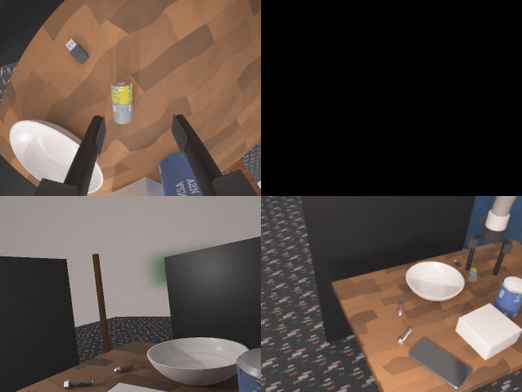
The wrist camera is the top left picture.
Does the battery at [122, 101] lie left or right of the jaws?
Left.
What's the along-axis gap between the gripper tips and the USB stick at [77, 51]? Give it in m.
0.033 m.
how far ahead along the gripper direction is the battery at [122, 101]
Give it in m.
0.016 m.
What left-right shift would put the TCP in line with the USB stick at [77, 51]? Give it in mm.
76 mm left.
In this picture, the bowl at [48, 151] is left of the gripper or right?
Left.
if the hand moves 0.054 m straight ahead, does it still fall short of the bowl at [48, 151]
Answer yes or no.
No.
